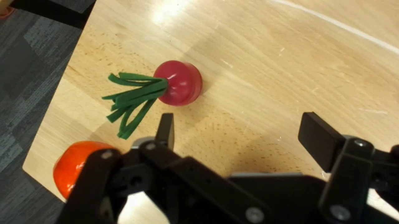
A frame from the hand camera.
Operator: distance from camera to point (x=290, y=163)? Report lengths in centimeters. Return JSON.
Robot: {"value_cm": 26.6}
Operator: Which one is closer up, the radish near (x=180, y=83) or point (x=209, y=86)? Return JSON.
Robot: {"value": "radish near (x=180, y=83)"}
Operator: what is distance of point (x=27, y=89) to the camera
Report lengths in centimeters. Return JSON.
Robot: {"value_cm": 140.7}
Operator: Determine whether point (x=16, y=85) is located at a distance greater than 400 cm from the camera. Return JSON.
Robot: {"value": false}
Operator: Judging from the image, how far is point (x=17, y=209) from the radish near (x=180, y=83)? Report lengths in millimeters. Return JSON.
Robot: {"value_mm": 1915}
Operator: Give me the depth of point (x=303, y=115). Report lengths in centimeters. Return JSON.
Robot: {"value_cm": 15.7}
